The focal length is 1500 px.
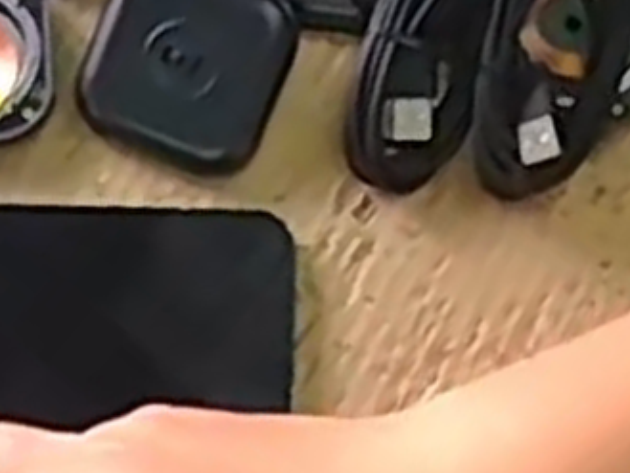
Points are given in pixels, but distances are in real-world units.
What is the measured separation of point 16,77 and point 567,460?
0.210m

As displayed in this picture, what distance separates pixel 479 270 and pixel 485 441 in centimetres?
10.5

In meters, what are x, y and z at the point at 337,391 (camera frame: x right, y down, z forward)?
(0.007, 0.045, 0.437)

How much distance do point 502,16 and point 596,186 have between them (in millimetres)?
62

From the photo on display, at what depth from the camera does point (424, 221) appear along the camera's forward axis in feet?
1.496

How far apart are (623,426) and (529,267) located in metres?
0.106

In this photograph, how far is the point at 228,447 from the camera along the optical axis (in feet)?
1.154

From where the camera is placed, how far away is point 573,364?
36.9 cm

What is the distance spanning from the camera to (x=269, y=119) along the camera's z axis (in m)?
0.461

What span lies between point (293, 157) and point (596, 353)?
0.127 metres

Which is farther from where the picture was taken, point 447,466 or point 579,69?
point 579,69

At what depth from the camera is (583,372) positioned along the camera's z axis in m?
0.366

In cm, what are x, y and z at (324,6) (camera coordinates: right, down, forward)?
(0.3, -7.2, 47.1)

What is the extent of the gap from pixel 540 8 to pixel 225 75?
0.101 m

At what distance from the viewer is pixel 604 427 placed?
35.2 cm

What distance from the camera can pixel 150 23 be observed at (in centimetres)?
45.5

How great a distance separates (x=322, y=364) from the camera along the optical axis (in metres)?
0.439

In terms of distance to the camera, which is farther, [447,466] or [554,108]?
[554,108]

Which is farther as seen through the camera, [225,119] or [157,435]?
[225,119]

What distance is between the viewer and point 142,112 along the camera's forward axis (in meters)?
0.453

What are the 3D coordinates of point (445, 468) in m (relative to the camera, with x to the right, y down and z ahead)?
(0.030, 0.053, 0.350)
